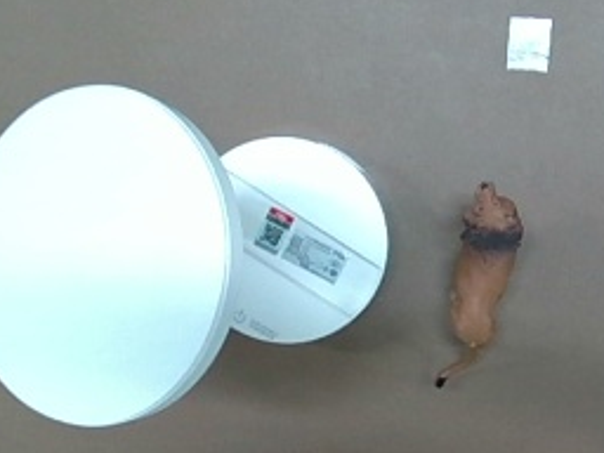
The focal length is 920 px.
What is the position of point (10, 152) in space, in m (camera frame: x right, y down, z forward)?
(-0.099, -0.024, 0.339)

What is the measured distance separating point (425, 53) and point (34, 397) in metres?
0.31

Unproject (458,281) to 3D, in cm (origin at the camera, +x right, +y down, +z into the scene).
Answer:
(9.0, 3.2, 51.8)

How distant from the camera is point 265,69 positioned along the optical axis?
21.79 inches

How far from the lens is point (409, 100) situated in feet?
1.78

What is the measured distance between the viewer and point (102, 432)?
589 mm

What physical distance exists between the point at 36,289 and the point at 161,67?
25.5cm

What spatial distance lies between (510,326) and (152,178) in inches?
11.68

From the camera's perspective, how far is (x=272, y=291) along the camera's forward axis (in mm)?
537

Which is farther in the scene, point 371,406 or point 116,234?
point 371,406

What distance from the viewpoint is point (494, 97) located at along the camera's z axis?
53.5cm

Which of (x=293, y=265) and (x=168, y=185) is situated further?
(x=293, y=265)

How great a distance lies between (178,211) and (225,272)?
0.03 m

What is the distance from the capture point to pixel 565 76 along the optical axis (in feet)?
1.73

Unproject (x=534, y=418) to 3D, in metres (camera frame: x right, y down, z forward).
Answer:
(0.144, 0.119, 0.546)

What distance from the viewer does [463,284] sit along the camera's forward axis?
20.29 inches

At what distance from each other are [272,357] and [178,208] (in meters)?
0.27

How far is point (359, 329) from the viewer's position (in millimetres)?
558

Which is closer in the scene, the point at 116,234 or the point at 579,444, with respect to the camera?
the point at 116,234

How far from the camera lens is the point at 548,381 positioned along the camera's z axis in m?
0.54

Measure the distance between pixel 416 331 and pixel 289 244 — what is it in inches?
3.72
